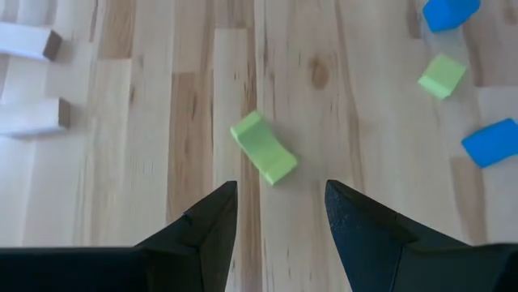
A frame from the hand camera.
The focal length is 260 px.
the blue block located at [490, 145] distance (gripper tips):
23.2 centimetres
